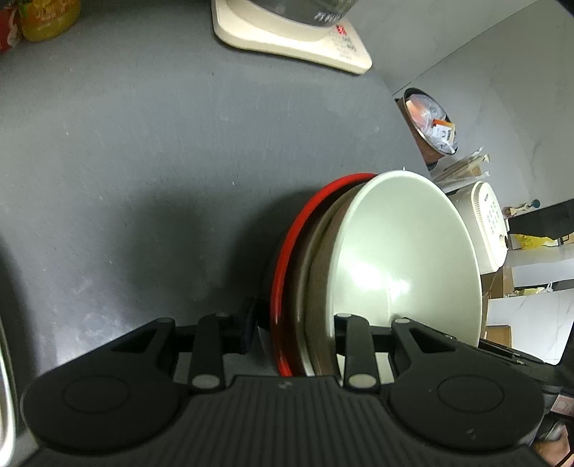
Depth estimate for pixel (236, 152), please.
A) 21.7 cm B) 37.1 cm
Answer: A) 21.7 cm
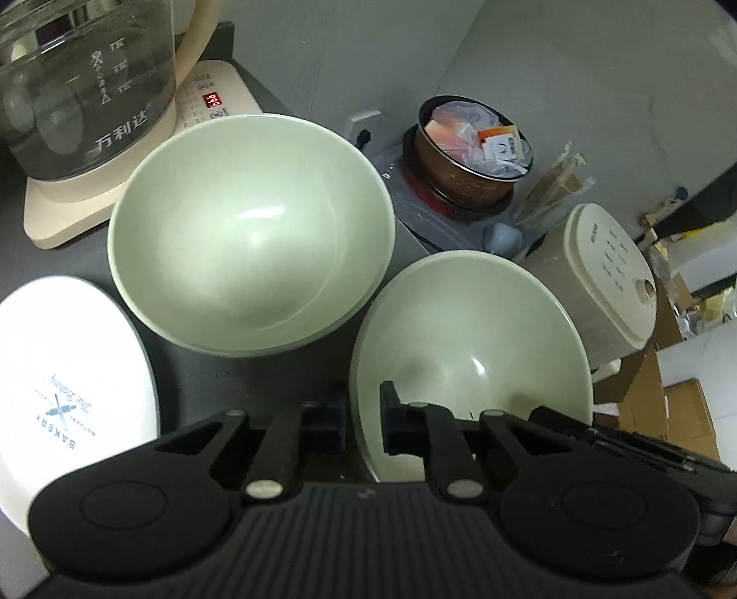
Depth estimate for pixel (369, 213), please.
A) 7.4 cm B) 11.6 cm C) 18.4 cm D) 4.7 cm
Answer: C) 18.4 cm
